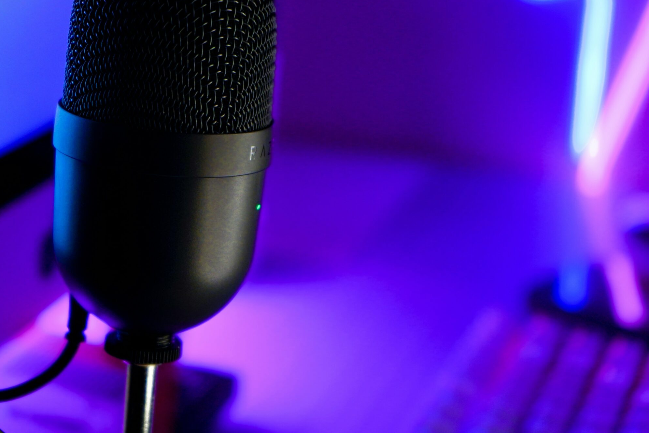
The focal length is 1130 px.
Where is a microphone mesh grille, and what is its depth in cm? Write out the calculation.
Pixel: (173, 34)
Endpoints: (73, 4), (275, 65)
Size in pixels = √((275 - 73)² + (65 - 4)²) = 211 px
Real size ≈ 5.2 cm
Depth = focal length · real size / size in pixels = 1130 · 5.2 / 211 = 27.8 cm
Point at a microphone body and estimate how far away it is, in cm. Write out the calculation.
Pixel: (155, 220)
Endpoints: (55, 192), (252, 247)
Size in pixels = √((252 - 55)² + (247 - 192)²) = 205 px
Real size ≈ 5.1 cm
Depth = focal length · real size / size in pixels = 1130 · 5.1 / 205 = 28.1 cm
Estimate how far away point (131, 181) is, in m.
0.28
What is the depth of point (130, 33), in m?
0.28
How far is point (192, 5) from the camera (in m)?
0.27
